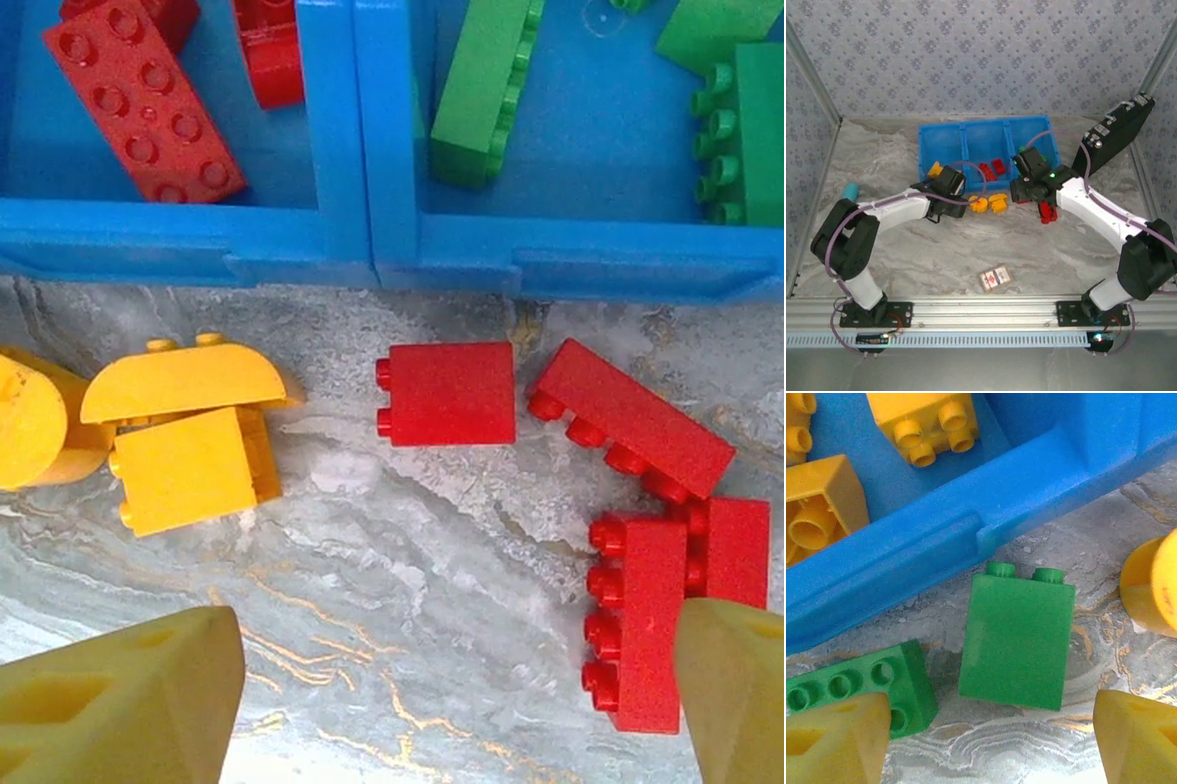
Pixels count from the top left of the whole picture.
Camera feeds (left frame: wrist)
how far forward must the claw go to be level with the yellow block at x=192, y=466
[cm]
Roughly 9.7 cm.

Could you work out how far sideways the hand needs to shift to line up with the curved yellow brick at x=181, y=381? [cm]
Left by 8.4 cm.

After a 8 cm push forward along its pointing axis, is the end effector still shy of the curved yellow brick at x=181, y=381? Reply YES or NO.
YES.

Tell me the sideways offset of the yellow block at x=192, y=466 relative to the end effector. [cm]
Left by 8.0 cm.

